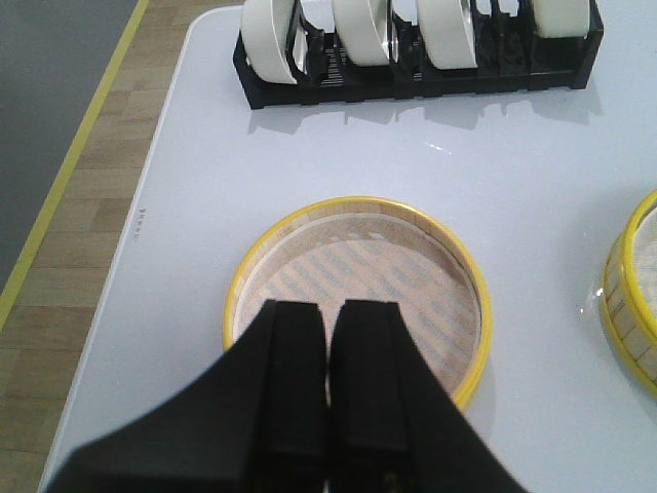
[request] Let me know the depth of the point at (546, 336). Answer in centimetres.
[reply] 43.7 cm
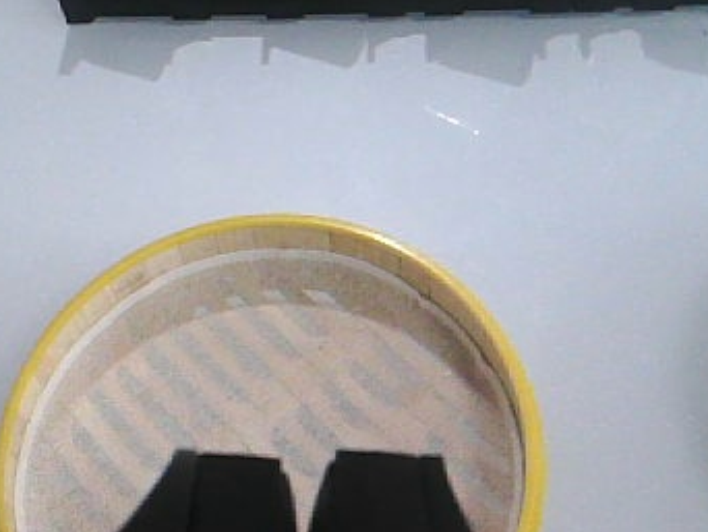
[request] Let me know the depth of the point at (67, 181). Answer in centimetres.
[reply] 55.8 cm
